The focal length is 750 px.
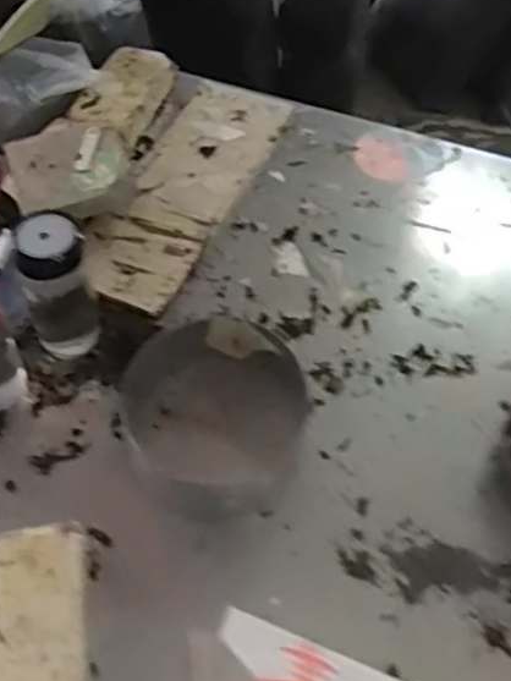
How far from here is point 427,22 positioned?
1.964 meters

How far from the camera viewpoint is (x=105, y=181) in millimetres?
921

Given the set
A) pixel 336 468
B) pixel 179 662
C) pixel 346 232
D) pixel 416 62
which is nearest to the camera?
pixel 179 662

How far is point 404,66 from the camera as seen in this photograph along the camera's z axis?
79.35 inches

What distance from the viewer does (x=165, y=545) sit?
0.750m

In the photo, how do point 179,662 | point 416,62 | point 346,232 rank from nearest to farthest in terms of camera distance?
point 179,662
point 346,232
point 416,62

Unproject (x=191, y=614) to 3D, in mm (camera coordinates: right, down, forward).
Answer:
(-60, 247, 716)

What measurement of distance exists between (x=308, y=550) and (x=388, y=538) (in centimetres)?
8.2

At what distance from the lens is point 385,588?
0.744 meters

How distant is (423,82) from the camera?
203.8 cm

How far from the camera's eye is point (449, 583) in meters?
0.747

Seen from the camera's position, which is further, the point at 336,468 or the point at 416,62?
the point at 416,62

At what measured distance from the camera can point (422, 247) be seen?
0.979 metres

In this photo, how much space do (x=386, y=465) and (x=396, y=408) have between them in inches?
2.65

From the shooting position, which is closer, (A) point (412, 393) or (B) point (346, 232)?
(A) point (412, 393)

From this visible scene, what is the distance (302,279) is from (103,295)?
0.248 metres

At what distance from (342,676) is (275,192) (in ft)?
1.986

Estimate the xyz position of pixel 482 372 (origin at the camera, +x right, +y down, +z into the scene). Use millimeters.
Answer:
(258, 33, 878)

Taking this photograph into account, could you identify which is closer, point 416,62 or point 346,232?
point 346,232

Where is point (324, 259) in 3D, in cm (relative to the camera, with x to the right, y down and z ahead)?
(8.8, -10.6, 95.7)

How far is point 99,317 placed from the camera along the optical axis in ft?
2.901

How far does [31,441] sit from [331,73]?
1526 mm

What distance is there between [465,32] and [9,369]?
5.493 feet
